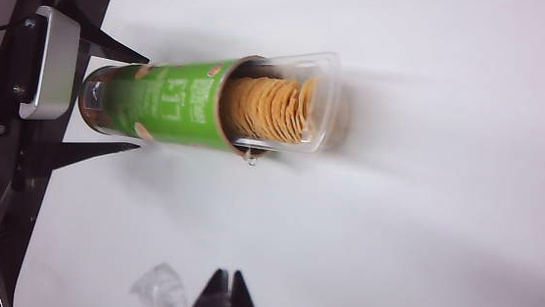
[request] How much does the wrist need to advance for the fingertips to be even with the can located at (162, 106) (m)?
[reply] 0.216 m from the fingertips.
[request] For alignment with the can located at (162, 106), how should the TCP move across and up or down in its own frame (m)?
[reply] You'd move 0.075 m left and 0.091 m down.
